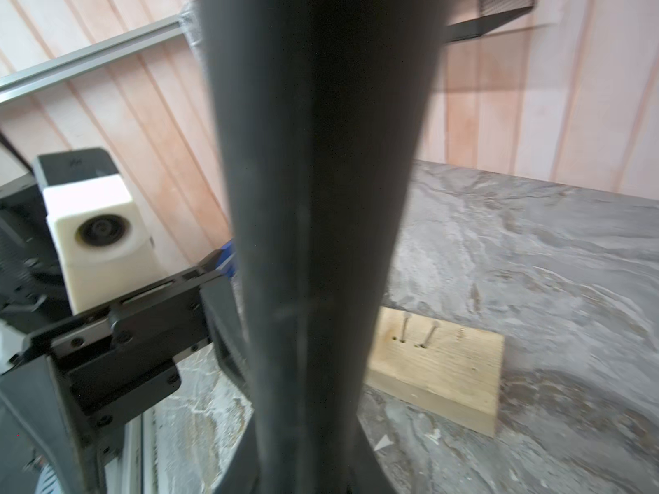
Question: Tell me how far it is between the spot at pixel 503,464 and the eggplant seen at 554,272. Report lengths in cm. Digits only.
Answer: Eggplant not visible

